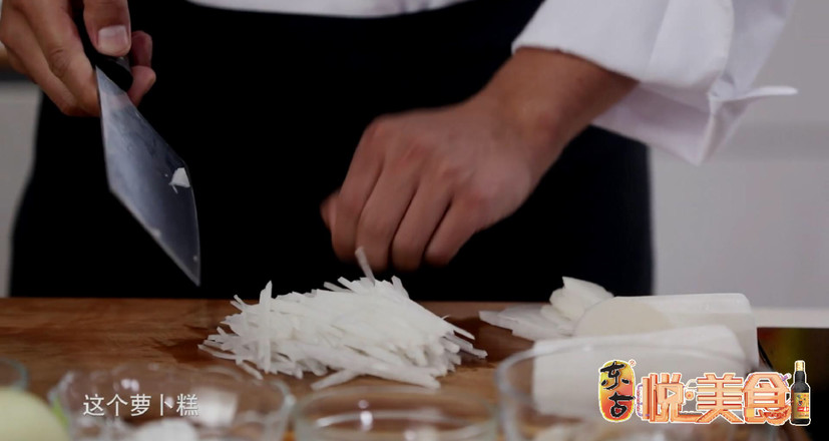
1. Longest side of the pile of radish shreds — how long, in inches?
7.7
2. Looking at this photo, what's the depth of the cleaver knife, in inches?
40.8
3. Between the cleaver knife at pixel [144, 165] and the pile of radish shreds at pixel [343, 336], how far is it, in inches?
7.4
